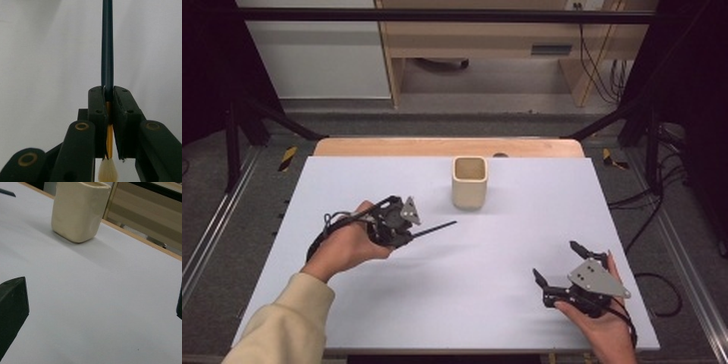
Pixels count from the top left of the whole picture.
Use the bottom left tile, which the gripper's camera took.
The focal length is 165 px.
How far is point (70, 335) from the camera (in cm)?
16.6
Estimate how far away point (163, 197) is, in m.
1.22
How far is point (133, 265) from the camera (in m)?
0.32
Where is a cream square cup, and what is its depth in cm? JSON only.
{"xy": [80, 211], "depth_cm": 27.7}
